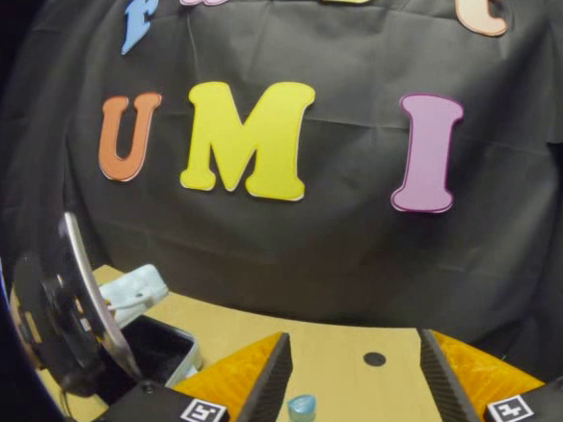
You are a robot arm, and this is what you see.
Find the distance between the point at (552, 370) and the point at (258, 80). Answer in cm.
129.6
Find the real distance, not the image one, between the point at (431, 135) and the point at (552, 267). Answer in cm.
60.5
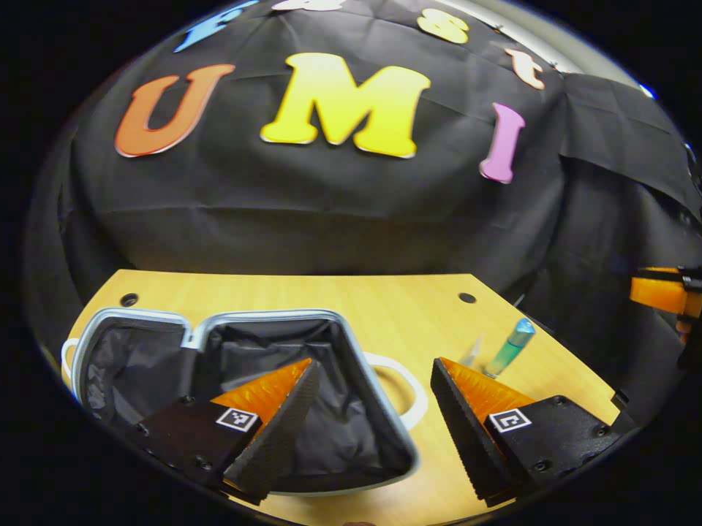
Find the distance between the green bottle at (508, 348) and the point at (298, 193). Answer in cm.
50.4
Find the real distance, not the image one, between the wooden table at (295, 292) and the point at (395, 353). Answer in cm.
26.2
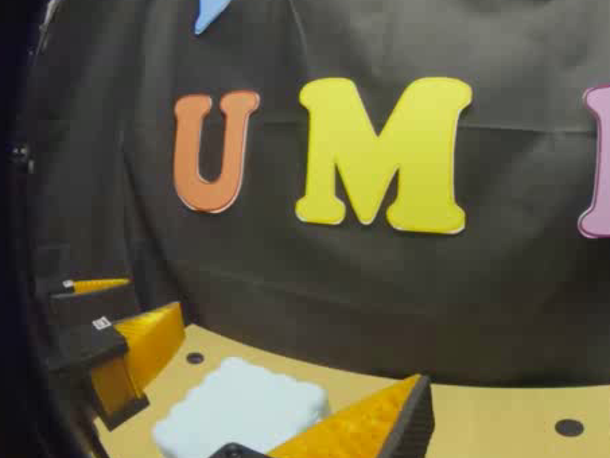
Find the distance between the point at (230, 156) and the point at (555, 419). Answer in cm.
95.7
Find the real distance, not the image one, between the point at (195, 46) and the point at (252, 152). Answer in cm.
41.3
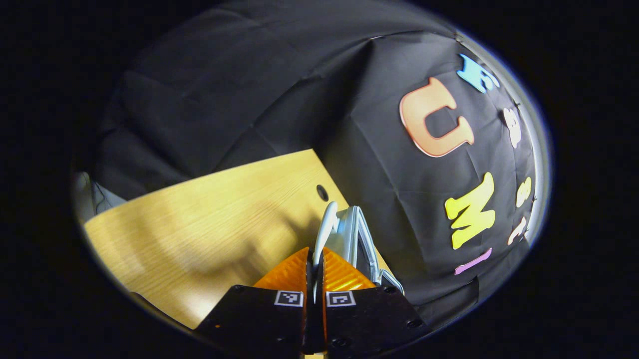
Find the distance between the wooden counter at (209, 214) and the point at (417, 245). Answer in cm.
72.2
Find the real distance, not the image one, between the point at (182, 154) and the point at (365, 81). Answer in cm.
73.0
